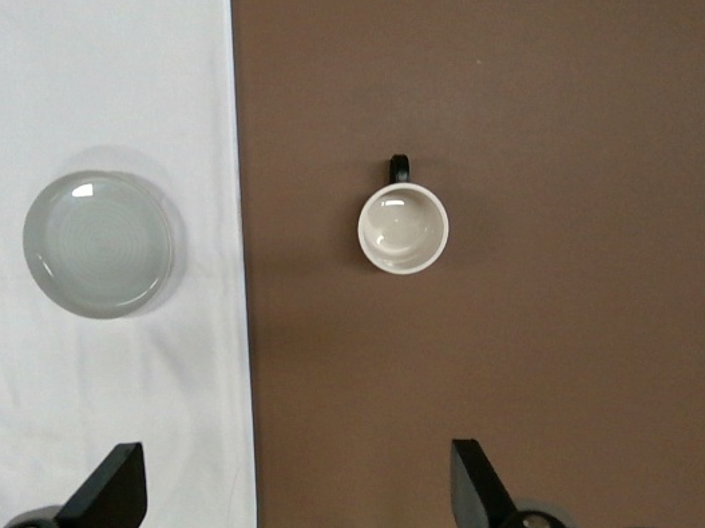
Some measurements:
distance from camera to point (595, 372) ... 65.5 centimeters
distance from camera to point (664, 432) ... 66.7 centimeters
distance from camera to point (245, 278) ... 63.9 centimeters
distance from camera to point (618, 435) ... 66.8 centimeters
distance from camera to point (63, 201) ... 61.1 centimeters
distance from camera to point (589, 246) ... 63.1 centimeters
